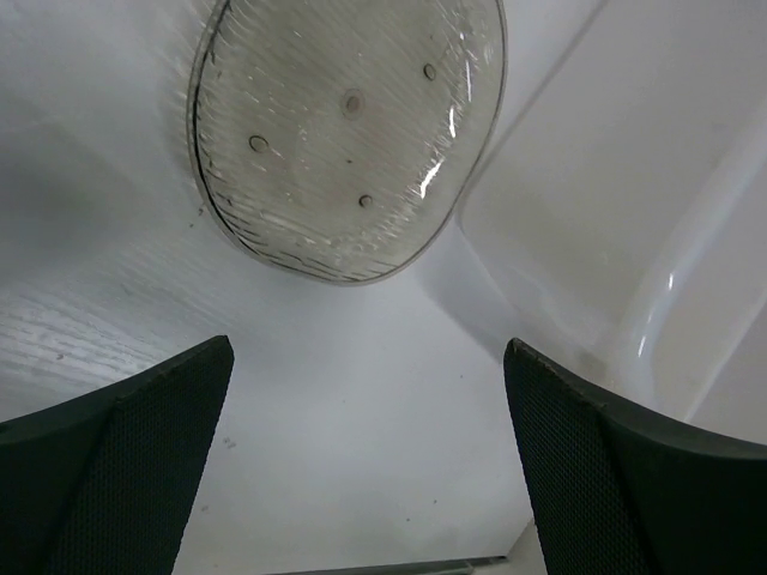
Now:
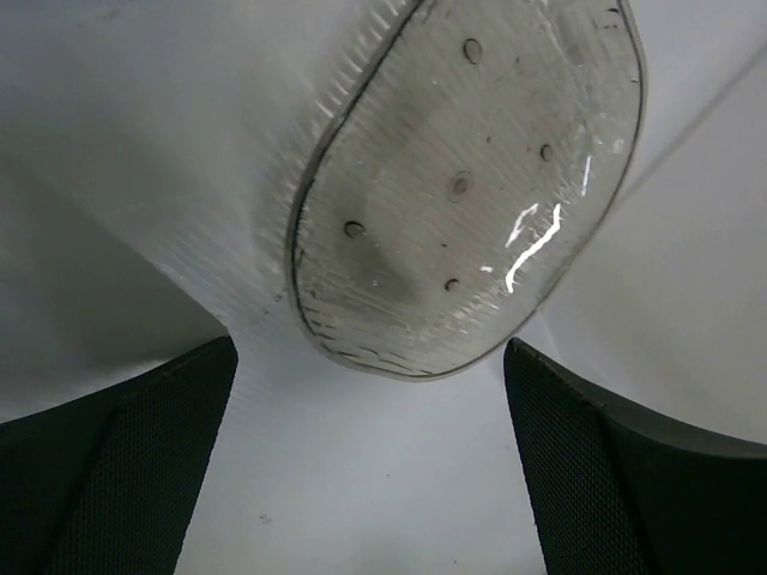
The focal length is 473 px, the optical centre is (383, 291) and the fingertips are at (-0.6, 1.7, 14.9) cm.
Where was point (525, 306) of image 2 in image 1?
[438, 217]
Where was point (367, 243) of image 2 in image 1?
[274, 158]
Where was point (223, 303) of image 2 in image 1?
[148, 215]
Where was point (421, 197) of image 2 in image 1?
[317, 114]
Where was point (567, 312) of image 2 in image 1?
[480, 221]
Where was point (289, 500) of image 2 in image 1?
[249, 422]
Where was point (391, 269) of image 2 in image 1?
[302, 185]
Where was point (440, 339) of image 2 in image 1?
[363, 253]
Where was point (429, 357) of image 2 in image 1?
[355, 267]
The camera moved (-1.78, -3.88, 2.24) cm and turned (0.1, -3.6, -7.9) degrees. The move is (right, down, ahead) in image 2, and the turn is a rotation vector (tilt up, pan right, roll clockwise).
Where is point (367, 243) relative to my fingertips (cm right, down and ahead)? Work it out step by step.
Same point in image 1: (274, 158)
Lens distortion: small
With the camera's turn undone = (274, 158) rotated by (-0.1, 3.6, 7.9) degrees = (324, 149)
Shift in y = 149 - 243 = -94 px
Pixels from centre = 149 - 291 = -142 px
Depth = (focal length * move down - pixels from centre * move ahead) / shift = (473 * (-3.88) - (-142) * 2.24) / (-94) = (-1835.24 - (-318.08)) / (-94) = -1517.16 / (-94) = 16.1 cm
Right of the camera = (x - centre x) * depth / focal length = (367 - 383) * 16.1 / 473 = -0.5 cm
Down from the camera = (y - centre y) * depth / focal length = (243 - 291) * 16.1 / 473 = -1.6 cm
From the fingertips = (right, down, depth) - fingertips = (-0.5, -1.6, 16.1) - (-0.6, 1.7, 14.9) = (0.1, -3.3, 1.2) cm
Is that point where the fingertips would close? no
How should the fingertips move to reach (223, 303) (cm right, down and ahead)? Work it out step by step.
Same point in image 1: (148, 215)
Lens distortion: small
With the camera's turn undone = (148, 215) rotated by (-0.1, 3.6, 7.9) degrees = (196, 189)
Shift in y = 189 - 303 = -114 px
Pixels from centre = 189 - 291 = -102 px
Depth = (focal length * move down - pixels from centre * move ahead) / shift = (473 * (-3.88) - (-102) * 2.24) / (-114) = (-1835.24 - (-228.48)) / (-114) = -1606.76 / (-114) = 14.1 cm
Right of the camera = (x - centre x) * depth / focal length = (223 - 383) * 14.1 / 473 = -4.8 cm
Down from the camera = (y - centre y) * depth / focal length = (303 - 291) * 14.1 / 473 = 0.4 cm
From the fingertips = (right, down, depth) - fingertips = (-4.8, 0.4, 14.1) - (-0.6, 1.7, 14.9) = (-4.2, -1.3, -0.8) cm
Is that point where the fingertips would close? maybe
